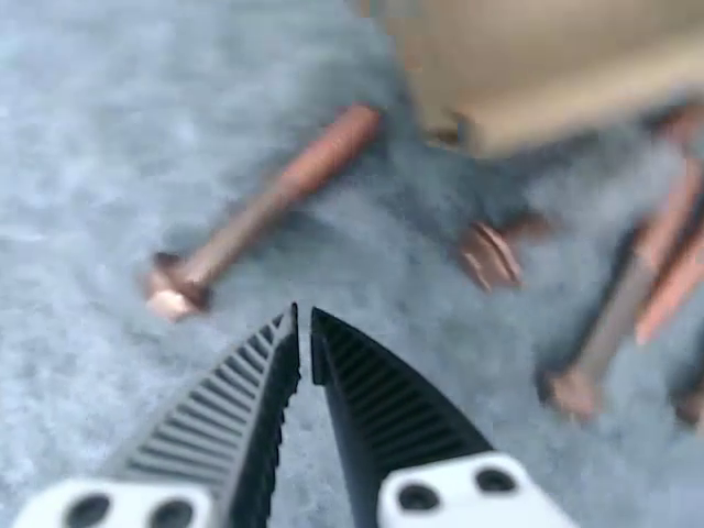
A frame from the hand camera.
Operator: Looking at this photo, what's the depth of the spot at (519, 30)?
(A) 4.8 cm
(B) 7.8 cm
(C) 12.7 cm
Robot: (C)
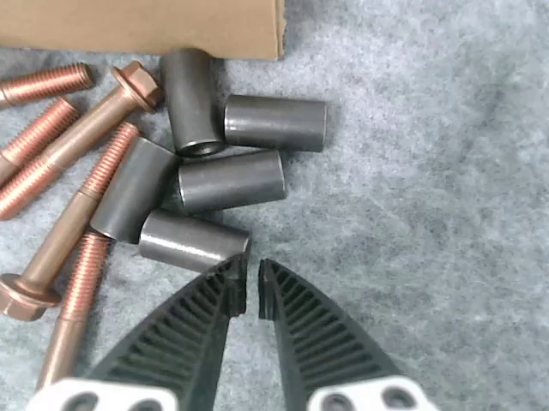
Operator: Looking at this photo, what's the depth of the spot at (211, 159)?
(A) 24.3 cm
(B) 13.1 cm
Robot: (B)
